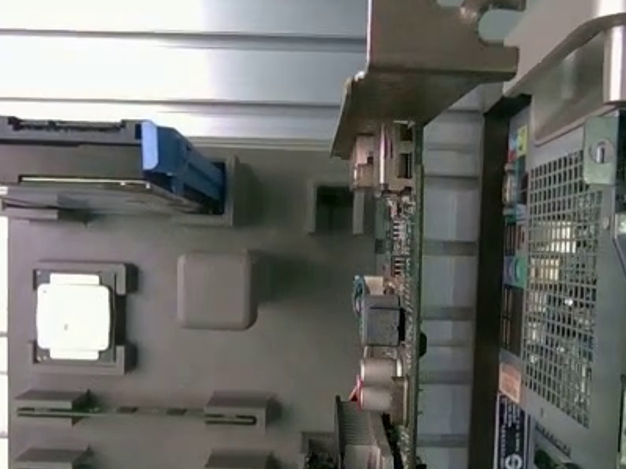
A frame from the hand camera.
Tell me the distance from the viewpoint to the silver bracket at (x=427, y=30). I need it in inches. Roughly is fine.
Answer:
It's roughly 4 inches from the lens.
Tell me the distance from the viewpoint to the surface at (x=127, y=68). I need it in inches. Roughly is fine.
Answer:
It's roughly 15 inches from the lens.
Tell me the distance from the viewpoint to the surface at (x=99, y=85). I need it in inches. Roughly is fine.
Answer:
It's roughly 15 inches from the lens.
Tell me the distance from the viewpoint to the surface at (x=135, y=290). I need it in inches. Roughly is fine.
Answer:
It's roughly 15 inches from the lens.
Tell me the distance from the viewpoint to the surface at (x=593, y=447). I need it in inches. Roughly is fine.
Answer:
It's roughly 9 inches from the lens.
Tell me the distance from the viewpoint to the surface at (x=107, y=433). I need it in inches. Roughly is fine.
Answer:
It's roughly 15 inches from the lens.
